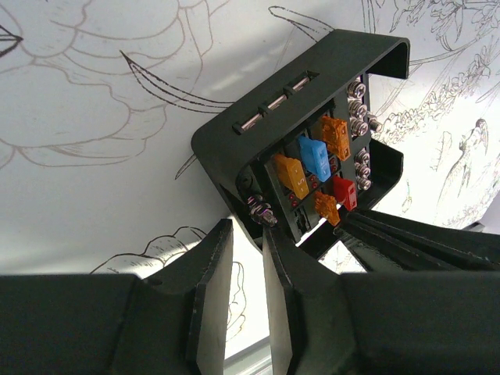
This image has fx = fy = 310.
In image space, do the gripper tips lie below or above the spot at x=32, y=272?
above

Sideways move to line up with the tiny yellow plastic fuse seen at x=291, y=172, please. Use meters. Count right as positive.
+0.021

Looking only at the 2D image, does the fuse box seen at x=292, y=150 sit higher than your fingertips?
yes

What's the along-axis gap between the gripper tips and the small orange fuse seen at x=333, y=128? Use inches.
0.5

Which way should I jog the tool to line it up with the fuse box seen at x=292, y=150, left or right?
right

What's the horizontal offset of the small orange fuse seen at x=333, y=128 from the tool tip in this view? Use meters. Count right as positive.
+0.039

